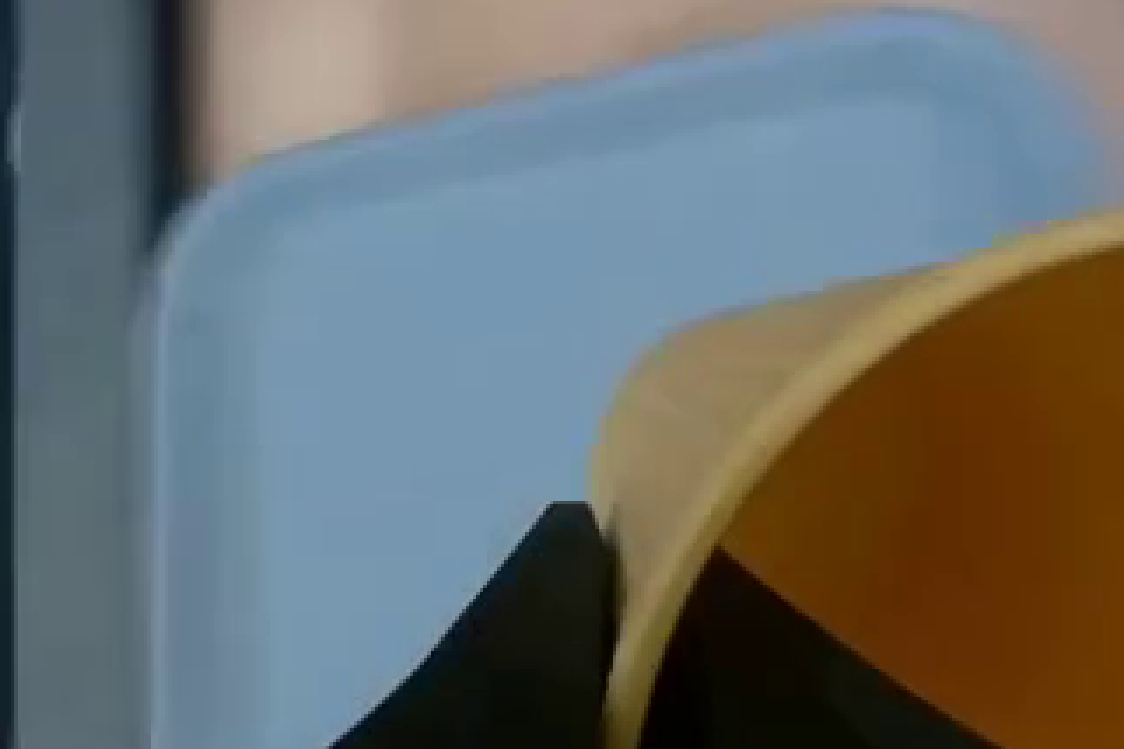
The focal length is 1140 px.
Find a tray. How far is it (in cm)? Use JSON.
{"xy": [383, 383], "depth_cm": 43.8}
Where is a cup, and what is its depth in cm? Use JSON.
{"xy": [1118, 558], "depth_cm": 14.0}
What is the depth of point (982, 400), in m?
0.145
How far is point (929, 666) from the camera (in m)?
0.155
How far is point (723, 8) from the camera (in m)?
0.385
